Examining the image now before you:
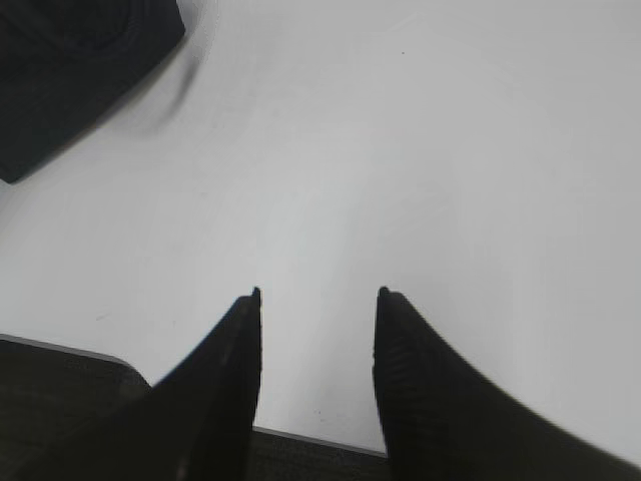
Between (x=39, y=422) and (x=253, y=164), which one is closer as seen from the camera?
(x=253, y=164)

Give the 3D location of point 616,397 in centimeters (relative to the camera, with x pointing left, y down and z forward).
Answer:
(-19.2, 11.5, 32.4)

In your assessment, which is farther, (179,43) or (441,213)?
(179,43)

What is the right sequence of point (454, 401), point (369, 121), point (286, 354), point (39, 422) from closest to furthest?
point (454, 401)
point (286, 354)
point (369, 121)
point (39, 422)

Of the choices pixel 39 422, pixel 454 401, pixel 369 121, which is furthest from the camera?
pixel 39 422

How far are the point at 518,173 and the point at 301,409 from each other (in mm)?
266

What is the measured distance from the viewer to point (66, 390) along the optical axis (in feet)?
3.327

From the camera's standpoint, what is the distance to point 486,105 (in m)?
0.469

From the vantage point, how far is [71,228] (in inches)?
15.13

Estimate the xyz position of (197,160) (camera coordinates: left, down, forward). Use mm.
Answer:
(108, -53, 424)

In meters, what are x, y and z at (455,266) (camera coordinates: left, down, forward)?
(-0.101, 0.033, 0.374)

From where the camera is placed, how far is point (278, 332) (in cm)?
34.3

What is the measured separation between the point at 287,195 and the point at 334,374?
0.151m

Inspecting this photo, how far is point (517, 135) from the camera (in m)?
0.448

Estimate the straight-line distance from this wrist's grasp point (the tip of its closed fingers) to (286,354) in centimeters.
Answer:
22.4

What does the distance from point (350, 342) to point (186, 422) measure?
27.9cm

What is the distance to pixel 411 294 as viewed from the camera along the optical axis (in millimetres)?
360

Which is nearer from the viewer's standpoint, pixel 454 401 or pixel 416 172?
pixel 454 401

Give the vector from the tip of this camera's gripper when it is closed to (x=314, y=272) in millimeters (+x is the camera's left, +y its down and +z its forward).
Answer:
(5, 12, 248)

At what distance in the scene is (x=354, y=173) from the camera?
42.1 centimetres

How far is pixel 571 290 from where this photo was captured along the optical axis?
14.37 inches

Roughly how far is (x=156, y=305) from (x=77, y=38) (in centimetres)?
20.6

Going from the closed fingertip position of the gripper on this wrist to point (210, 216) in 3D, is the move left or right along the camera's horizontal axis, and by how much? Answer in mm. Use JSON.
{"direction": "left", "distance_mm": 89}

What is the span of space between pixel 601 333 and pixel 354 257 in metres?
0.181

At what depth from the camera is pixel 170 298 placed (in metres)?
0.355

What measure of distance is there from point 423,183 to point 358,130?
0.080 meters

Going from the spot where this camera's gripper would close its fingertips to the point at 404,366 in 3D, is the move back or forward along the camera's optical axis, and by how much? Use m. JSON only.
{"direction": "back", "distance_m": 0.029}
